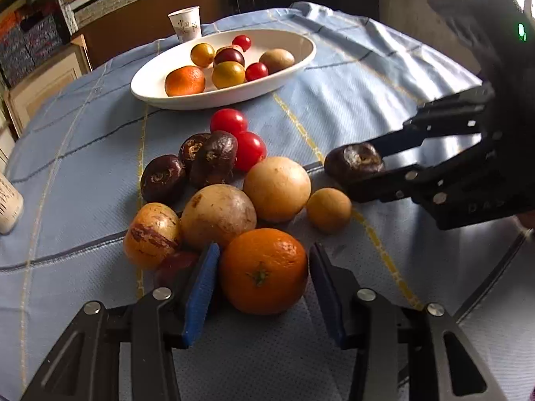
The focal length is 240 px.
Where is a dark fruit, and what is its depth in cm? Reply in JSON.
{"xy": [163, 181], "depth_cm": 17.0}
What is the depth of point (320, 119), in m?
0.230
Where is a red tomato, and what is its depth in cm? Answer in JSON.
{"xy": [231, 121], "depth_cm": 20.1}
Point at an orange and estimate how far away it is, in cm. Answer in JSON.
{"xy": [263, 271], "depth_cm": 10.1}
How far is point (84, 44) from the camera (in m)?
0.840
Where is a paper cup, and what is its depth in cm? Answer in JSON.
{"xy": [185, 21], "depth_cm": 41.7}
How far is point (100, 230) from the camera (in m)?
0.173
